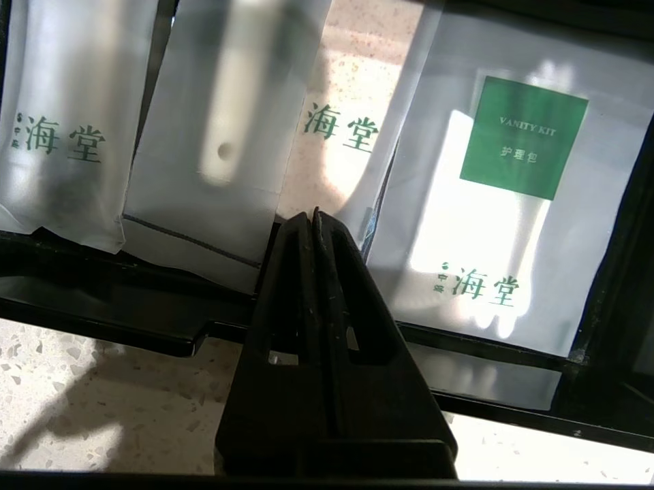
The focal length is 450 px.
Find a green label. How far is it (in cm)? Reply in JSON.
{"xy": [523, 137], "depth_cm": 12.0}
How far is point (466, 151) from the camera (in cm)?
12.2
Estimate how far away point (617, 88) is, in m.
0.12
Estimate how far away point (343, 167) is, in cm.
12.6
